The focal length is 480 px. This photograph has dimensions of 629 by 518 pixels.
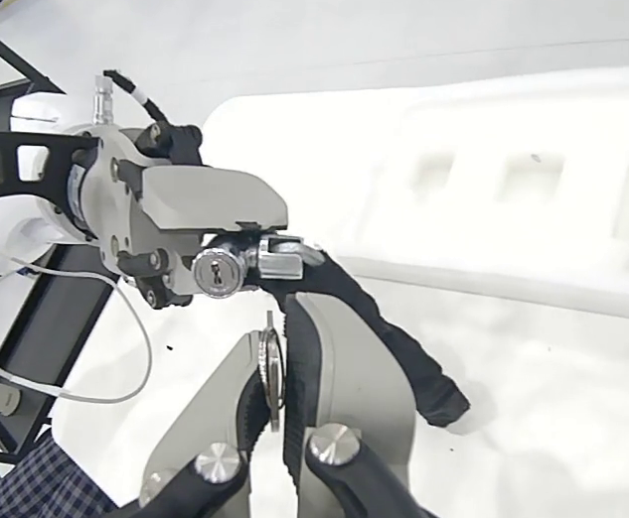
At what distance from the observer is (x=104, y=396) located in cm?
63.1

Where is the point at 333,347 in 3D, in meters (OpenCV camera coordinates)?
(0.003, 0.018, 0.094)

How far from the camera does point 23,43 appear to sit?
4.530 metres

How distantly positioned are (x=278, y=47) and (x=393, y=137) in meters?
1.644

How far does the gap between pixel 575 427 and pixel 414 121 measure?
0.336 meters

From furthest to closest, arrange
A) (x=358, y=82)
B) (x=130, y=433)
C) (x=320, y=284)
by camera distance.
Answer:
(x=358, y=82), (x=130, y=433), (x=320, y=284)

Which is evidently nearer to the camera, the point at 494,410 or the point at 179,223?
the point at 179,223

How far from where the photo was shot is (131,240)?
0.769 feet

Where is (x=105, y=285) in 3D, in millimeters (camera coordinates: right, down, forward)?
(-504, 64, 1105)

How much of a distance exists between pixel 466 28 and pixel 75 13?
3780 millimetres

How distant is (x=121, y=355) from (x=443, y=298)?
0.458 metres

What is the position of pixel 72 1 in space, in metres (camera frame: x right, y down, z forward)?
(-2.106, -2.215, 4.240)

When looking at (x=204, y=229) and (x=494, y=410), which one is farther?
(x=494, y=410)

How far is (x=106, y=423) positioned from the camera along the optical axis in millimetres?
603

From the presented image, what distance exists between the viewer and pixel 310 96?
698mm

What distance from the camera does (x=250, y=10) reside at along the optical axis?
2.335m

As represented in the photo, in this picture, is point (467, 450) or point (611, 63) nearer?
point (467, 450)

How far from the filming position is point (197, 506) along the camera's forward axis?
0.236 feet

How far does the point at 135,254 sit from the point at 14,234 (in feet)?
0.497

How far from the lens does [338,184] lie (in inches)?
23.42

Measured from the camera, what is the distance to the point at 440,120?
0.513 meters

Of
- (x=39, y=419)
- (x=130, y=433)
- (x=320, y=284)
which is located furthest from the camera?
(x=39, y=419)

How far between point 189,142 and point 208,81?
2.185 metres
